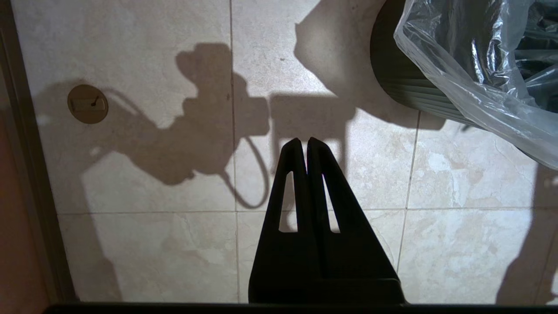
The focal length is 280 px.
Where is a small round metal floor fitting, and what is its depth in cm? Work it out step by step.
Pixel: (88, 104)
Edges: (67, 104), (107, 104)
Apparent size = 107 - 67 = 40 px
Real size ~ 6.0 cm
Depth = focal length * real size / apparent size = 280 * 6.0 / 40 = 42.0 cm
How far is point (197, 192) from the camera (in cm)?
48.2
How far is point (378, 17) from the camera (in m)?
0.420
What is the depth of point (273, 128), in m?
0.461
